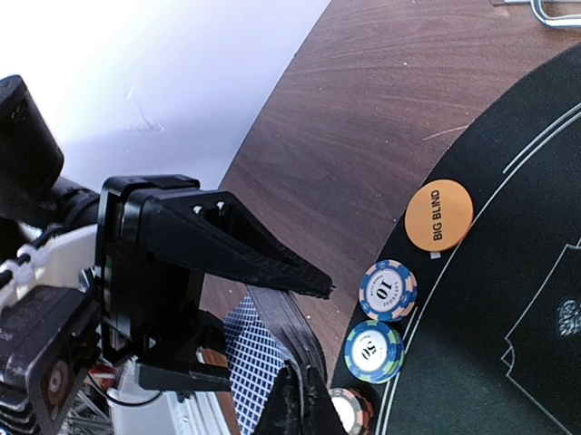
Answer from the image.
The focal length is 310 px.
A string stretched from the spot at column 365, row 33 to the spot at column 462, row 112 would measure two hundred ten millimetres.
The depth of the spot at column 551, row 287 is one hundred fifteen millimetres.
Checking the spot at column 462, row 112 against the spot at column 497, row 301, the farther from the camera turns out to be the spot at column 462, row 112.
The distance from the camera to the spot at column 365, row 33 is three hundred thirty-four millimetres.
